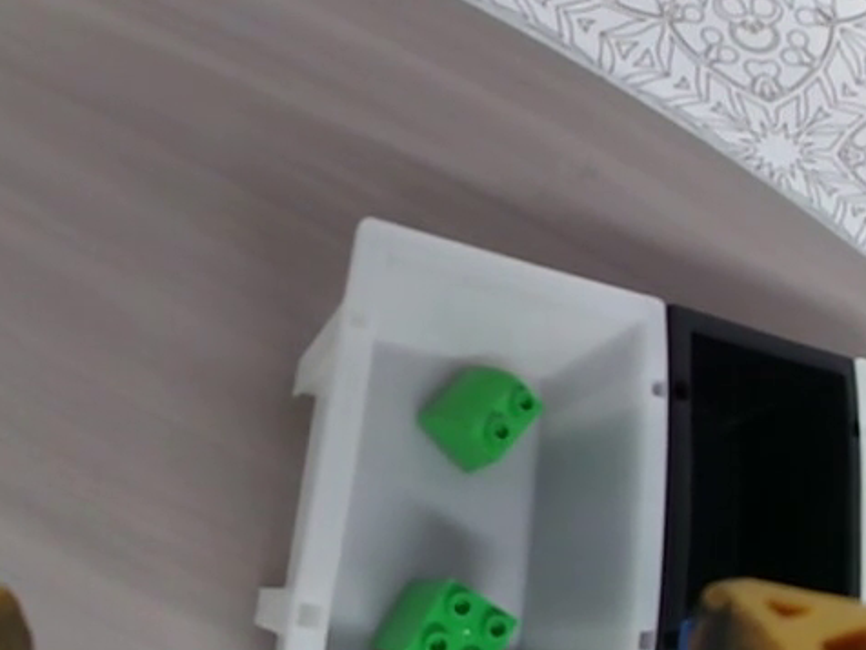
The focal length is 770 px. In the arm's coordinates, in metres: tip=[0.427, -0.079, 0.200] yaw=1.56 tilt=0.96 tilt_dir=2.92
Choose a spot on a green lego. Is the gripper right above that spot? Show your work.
Green lego: at (443, 630)
Going straight down, the gripper lands at: (195, 620)
Offset right in the image ≈ 0.078 m
Offset up in the image ≈ -0.002 m
Image right, in the arm's axes = (cos(yaw), sin(yaw)) = (cos(1.56), sin(1.56)) = (0.011, 1.000)
Image up, in the arm's axes = (-sin(yaw), cos(yaw)) = (-1.000, 0.011)
Move = offset right × image right + offset up × image up = 0.078 × (0.011, 1.000) + (-0.002) × (-1.000, 0.011) = (0.003, 0.078) m
Goal = tip + move = (0.427, -0.079) + (0.003, 0.078) = (0.430, -0.001) m
Length of the move = √(0.003² + 0.078²) = 0.078 m
Lined up (within 0.02 m)? 0.078 ≥ 0.02, so no
